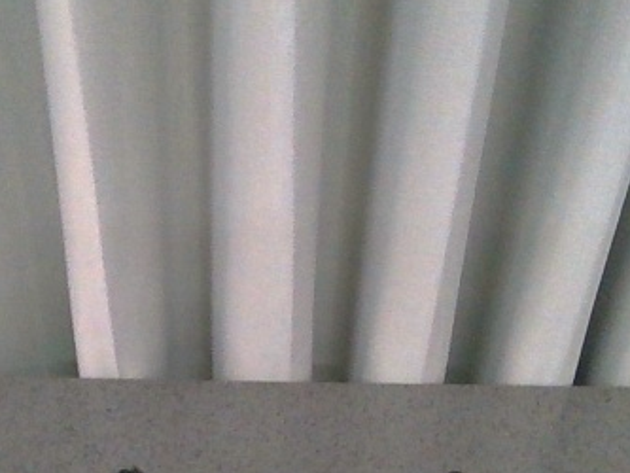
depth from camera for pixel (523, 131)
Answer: 54.2 cm
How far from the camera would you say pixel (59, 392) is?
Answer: 54.0 cm
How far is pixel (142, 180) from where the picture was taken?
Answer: 51.4 cm
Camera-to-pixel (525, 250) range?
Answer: 56.2 cm
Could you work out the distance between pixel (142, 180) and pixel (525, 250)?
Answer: 27.4 cm
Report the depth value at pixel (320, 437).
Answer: 51.6 cm
